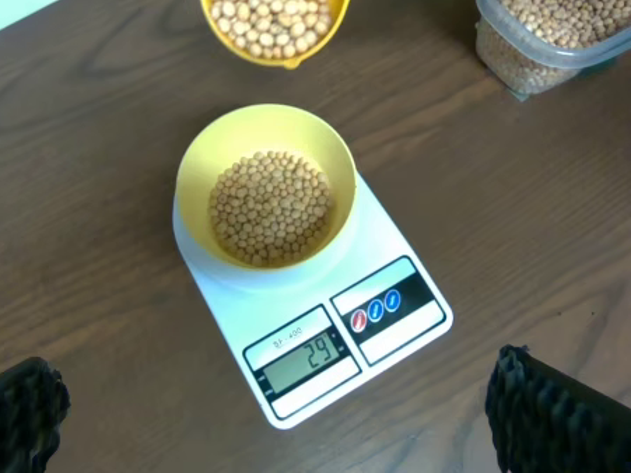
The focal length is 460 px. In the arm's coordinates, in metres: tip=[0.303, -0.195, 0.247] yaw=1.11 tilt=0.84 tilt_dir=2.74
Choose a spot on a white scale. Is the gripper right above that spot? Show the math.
White scale: pixel (321, 330)
Going straight down, the gripper lands at: (294, 399)
Gap right in the image ≈ 0.019 m
Gap up in the image ≈ 0.046 m
Image right, in the arm's axes = (cos(yaw), sin(yaw)) = (cos(1.11), sin(1.11)) = (0.445, 0.896)
Image up, in the arm's axes = (-sin(yaw), cos(yaw)) = (-0.896, 0.445)
Move = gap right × image right + gap up × image up = 0.019 × (0.445, 0.896) + 0.046 × (-0.896, 0.445) = (-0.033, 0.037) m
Goal = tip + move = (0.303, -0.195) + (-0.033, 0.037) = (0.270, -0.158) m
Distance to move = √((-0.033)² + 0.037²) = 0.050 m
Lined up (within 0.02 m)? 0.050 ≥ 0.02, so no
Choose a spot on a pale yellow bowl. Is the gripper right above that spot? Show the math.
Pale yellow bowl: pixel (267, 128)
Going straight down, the gripper lands at: (294, 399)
Gap right in the image ≈ -0.018 m
Gap up in the image ≈ 0.185 m
Image right, in the arm's axes = (cos(yaw), sin(yaw)) = (cos(1.11), sin(1.11)) = (0.445, 0.896)
Image up, in the arm's axes = (-sin(yaw), cos(yaw)) = (-0.896, 0.445)
Move = gap right × image right + gap up × image up = -0.018 × (0.445, 0.896) + 0.185 × (-0.896, 0.445) = (-0.174, 0.066) m
Goal = tip + move = (0.303, -0.195) + (-0.174, 0.066) = (0.129, -0.129) m
Distance to move = √((-0.174)² + 0.066²) = 0.186 m
Lined up (within 0.02 m)? 0.186 ≥ 0.02, so no
